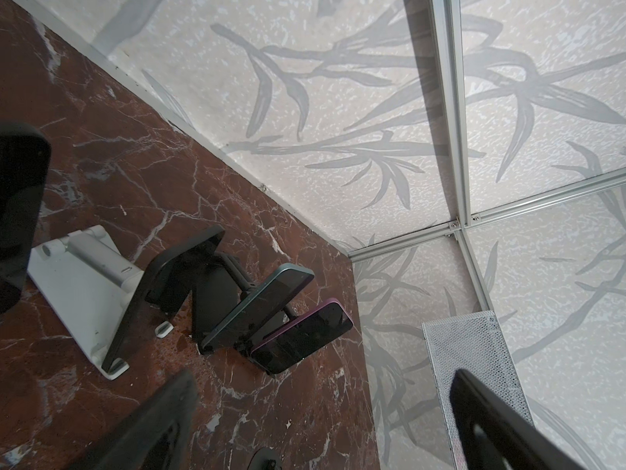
Input: Distance between end-effector fingertips and the white stand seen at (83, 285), in centimetres? A rough figure will do.
Output: Measured from the fingertips, the white stand is 25 centimeters away.
